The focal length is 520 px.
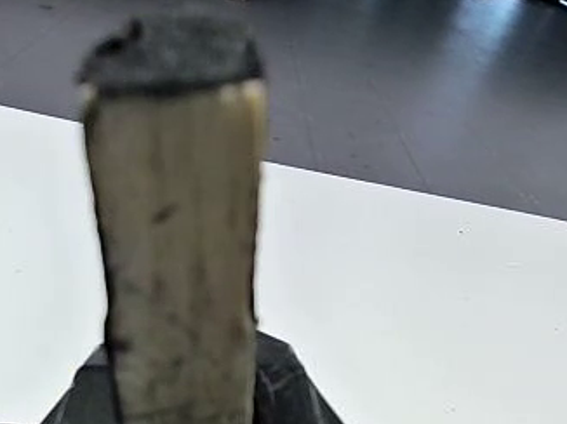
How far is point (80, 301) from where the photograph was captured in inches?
8.75

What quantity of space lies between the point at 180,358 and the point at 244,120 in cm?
2.3

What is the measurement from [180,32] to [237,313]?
0.085 feet

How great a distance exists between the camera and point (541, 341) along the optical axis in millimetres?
292

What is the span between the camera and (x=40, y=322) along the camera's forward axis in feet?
0.671

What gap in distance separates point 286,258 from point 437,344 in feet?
0.294

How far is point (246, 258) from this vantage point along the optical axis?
0.156ft

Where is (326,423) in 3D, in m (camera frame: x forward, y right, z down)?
(0.065, 0.006, 0.027)

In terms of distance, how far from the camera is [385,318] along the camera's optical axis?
0.892ft

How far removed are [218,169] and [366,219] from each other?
1.046 ft

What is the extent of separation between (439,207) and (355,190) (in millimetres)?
61

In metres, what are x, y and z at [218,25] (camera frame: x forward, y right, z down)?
(0.052, -0.006, -0.017)

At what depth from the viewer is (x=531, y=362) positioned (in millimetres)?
274

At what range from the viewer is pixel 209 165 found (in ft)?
0.142

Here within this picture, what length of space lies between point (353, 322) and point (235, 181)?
0.748ft

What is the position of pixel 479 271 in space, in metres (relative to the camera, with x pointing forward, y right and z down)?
(0.338, 0.117, 0.038)

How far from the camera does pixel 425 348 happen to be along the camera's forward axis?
26.0 cm

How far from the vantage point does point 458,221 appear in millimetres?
390
